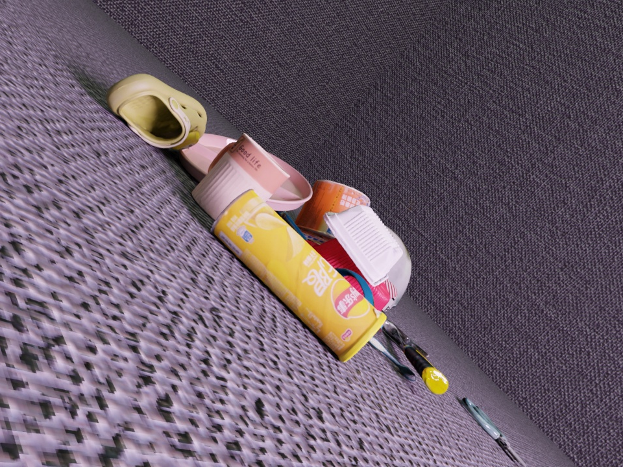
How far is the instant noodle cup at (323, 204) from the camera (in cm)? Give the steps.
Endpoints: (346, 185), (318, 238)
Real size ≈ 12.1 cm
Apparent size = sqrt((346 - 318)^2 + (238 - 185)^2) = 60 px
Focal length ≈ 600 px
Distance from the camera = focal length * real size / apparent size = 600 * 12.1 / 60 = 121.0 cm
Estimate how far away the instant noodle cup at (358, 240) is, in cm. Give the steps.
Endpoints: (327, 212), (380, 282)
Real size ≈ 14.3 cm
Apparent size = sqrt((380 - 327)^2 + (282 - 212)^2) = 88 px
Distance from the camera = focal length * real size / apparent size = 600 * 14.3 / 88 = 97.5 cm
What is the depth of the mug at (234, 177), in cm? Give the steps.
Endpoints: (207, 213), (268, 153)
Real size ≈ 11.4 cm
Apparent size = sqrt((268 - 207)^2 + (213 - 153)^2) = 86 px
Distance from the camera = focal length * real size / apparent size = 600 * 11.4 / 86 = 79.5 cm
